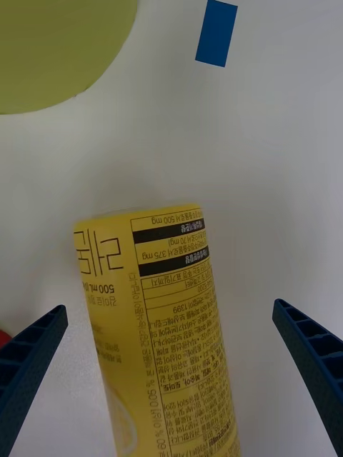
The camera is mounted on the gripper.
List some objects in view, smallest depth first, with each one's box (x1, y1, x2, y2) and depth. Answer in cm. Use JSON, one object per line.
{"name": "yellow bottle", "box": [74, 204, 240, 457], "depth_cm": 11.2}
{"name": "yellow bottle", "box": [0, 0, 137, 114], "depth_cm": 12.0}
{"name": "blue rectangular tape", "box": [196, 0, 238, 67], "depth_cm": 17.2}

